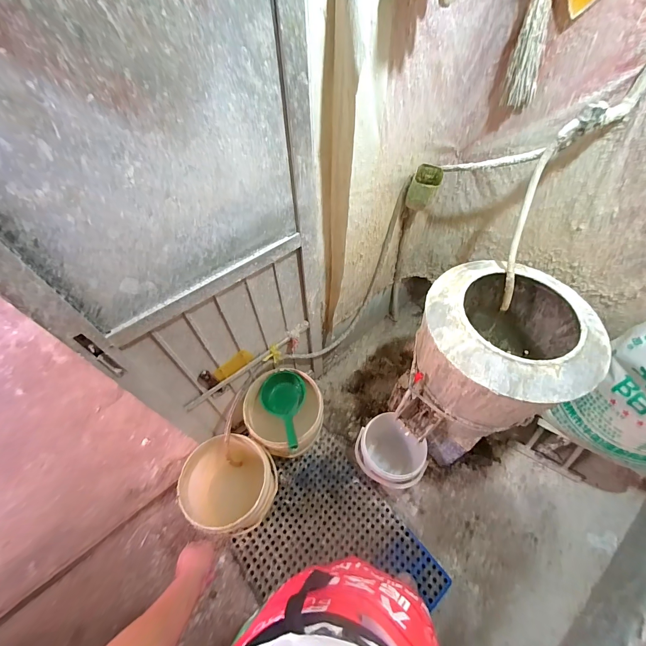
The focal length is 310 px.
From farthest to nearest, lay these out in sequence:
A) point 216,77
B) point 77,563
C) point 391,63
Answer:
point 77,563, point 391,63, point 216,77

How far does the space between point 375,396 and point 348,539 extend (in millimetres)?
665

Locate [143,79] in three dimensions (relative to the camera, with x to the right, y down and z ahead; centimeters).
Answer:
(-27.4, -37.1, 47.7)

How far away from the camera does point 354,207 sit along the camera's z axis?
1043 millimetres

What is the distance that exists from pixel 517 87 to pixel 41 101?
1.179m

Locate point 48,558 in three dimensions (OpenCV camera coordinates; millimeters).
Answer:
(-1168, 1003, 1336)

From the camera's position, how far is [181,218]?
655mm

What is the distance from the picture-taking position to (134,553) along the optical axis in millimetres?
1351

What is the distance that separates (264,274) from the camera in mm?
944

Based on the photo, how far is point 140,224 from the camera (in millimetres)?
613

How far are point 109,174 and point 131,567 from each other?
157.8cm

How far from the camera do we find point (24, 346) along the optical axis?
210.9 centimetres

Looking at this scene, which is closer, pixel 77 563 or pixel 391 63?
pixel 391 63

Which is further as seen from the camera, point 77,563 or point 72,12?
point 77,563

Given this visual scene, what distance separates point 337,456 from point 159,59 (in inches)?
58.82

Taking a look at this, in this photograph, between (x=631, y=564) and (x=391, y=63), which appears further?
(x=631, y=564)

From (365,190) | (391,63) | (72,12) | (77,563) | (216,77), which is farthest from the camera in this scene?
(77,563)

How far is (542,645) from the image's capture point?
1134 millimetres

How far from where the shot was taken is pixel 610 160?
3.053 ft

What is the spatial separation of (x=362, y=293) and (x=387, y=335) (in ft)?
1.717

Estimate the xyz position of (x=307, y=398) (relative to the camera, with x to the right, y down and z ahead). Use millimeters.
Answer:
(-65, 316, 1309)

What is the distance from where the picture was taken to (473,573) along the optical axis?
127.3 cm

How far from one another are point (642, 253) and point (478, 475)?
3.617ft
